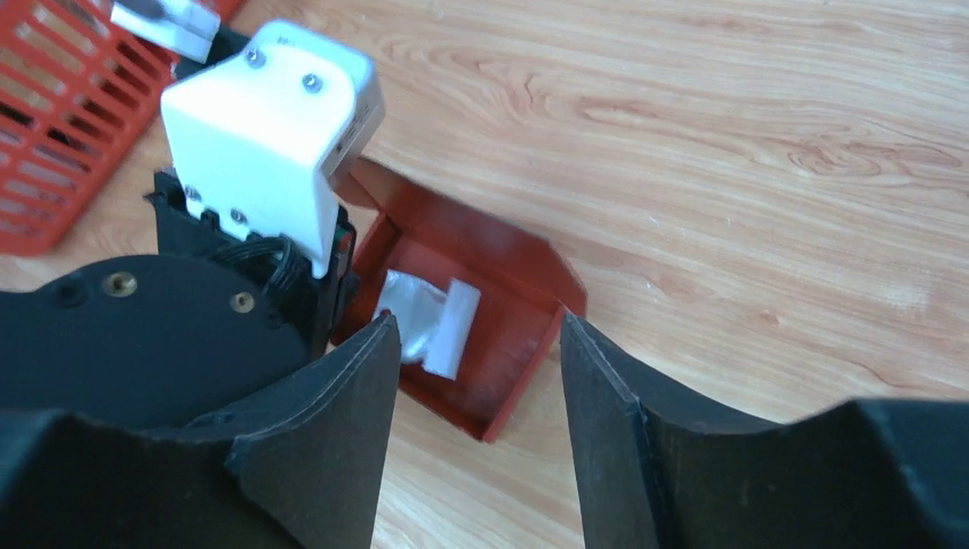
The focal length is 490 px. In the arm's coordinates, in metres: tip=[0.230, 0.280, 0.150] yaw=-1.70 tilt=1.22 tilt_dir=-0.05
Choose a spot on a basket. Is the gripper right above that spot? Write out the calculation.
Basket: pixel (86, 74)
Going straight down, the gripper lands at: (519, 377)
Gap right in the image ≈ -0.283 m
Gap up in the image ≈ 0.203 m
Image right, in the arm's axes = (cos(yaw), sin(yaw)) = (cos(-1.70), sin(-1.70)) = (-0.129, -0.992)
Image up, in the arm's axes = (-sin(yaw), cos(yaw)) = (0.992, -0.129)
Move = gap right * image right + gap up * image up = -0.283 * (-0.129, -0.992) + 0.203 * (0.992, -0.129) = (0.238, 0.255) m
New position = tip + move = (0.230, 0.280) + (0.238, 0.255) = (0.468, 0.535) m
Length of the move = sqrt(0.238^2 + 0.255^2) = 0.349 m
Lined up (within 0.02 m)? 0.349 >= 0.02, so no
